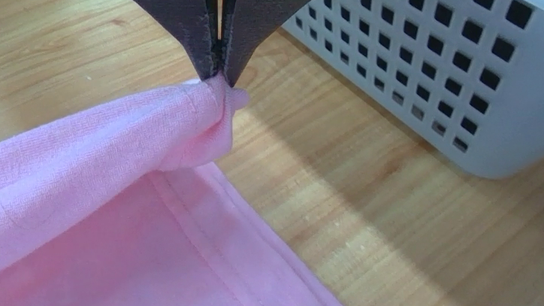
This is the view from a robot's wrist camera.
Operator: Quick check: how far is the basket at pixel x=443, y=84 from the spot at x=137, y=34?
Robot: 16.2 cm
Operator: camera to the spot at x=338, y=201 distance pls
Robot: 20.5 cm
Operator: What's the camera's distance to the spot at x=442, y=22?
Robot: 16.0 cm
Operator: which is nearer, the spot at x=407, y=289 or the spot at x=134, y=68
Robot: The spot at x=407, y=289
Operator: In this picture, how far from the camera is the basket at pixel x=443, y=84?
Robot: 18.2 cm
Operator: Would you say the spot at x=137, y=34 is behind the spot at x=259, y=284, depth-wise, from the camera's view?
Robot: Yes
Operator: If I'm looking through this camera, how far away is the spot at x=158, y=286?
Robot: 17.6 cm
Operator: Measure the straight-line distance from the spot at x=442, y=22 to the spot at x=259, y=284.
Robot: 10.8 cm
